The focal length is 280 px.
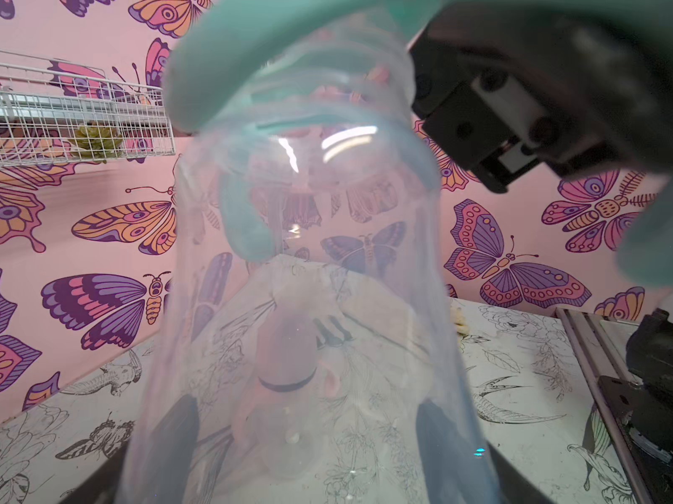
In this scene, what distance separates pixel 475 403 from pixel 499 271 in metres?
0.344

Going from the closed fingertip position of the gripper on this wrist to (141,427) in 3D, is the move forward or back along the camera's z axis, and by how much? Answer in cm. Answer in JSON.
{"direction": "back", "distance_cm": 3.8}

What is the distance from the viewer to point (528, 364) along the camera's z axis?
494mm

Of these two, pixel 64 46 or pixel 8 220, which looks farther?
pixel 64 46

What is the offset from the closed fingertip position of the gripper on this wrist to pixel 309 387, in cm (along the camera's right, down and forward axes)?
(-0.9, 3.2, 8.7)

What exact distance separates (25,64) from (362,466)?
618 millimetres

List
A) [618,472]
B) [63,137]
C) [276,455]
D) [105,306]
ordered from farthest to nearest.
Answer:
1. [105,306]
2. [63,137]
3. [618,472]
4. [276,455]

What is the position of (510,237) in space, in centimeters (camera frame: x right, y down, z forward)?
(36.8, -2.9, 64.6)

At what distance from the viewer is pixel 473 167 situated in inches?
5.01

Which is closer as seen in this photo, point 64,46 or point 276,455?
point 276,455

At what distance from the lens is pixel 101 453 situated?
0.325 m

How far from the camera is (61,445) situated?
0.332 m

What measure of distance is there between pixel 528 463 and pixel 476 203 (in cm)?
45.3

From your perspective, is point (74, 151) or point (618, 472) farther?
point (74, 151)

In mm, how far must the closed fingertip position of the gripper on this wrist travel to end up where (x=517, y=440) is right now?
394

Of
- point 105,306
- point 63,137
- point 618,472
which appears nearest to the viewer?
point 618,472

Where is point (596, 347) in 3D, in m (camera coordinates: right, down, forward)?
(0.436, 0.150, 0.530)

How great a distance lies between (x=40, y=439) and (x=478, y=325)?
712 millimetres

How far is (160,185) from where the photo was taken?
1.815ft

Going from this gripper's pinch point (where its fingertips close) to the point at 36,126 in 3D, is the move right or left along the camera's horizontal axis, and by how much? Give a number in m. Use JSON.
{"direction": "left", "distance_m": 0.412}

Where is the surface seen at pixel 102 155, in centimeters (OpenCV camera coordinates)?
(-33.0, -12.7, 36.5)

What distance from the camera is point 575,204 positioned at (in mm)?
586

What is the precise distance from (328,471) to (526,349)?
0.577 m

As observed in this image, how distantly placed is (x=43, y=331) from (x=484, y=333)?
0.753 meters

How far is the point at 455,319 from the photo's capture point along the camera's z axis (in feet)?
1.976

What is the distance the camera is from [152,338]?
0.529 meters

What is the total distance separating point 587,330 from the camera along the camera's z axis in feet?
1.878
